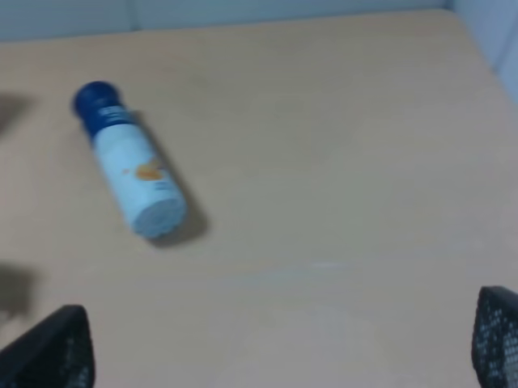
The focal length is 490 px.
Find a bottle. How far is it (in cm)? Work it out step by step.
Pixel: (150, 198)
Endpoints: (103, 170), (152, 145)
Apparent span = sqrt((152 - 103)^2 + (170 - 145)^2) = 55 px
Real span: about 5.0 cm
Depth = focal length * real span / apparent span = 490 * 5.0 / 55 = 44.5 cm
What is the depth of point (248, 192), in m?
0.48
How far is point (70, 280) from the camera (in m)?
0.42
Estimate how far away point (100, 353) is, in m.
0.38
